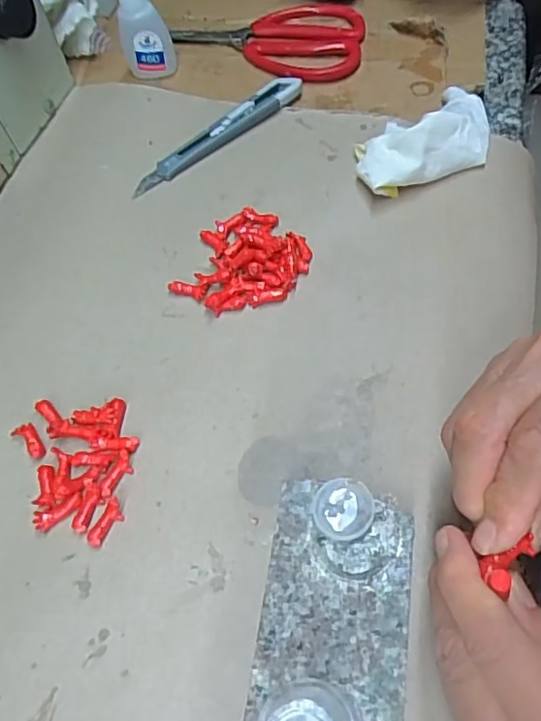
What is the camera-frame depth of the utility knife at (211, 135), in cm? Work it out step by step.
Edge pixels: (135, 188), (302, 83)
Real span across the view ≈ 13.2 cm
Apparent span = √((302 − 135)² + (188 − 83)²) = 197 px
Focal length ≈ 590 px
Distance = focal length × real span / apparent span = 590 × 13.2 / 197 = 39.5 cm
